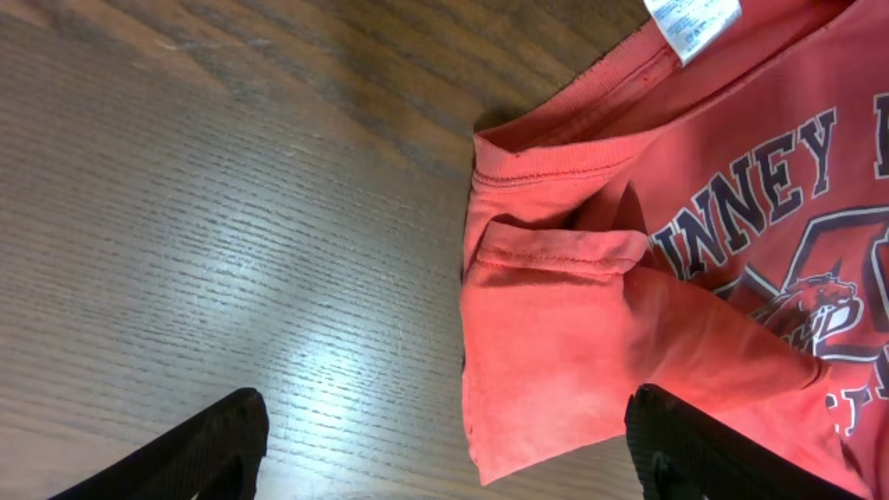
Straight-line range from the fingertips to the small white sewn-in label at column 692, row 21: 0.195 meters.
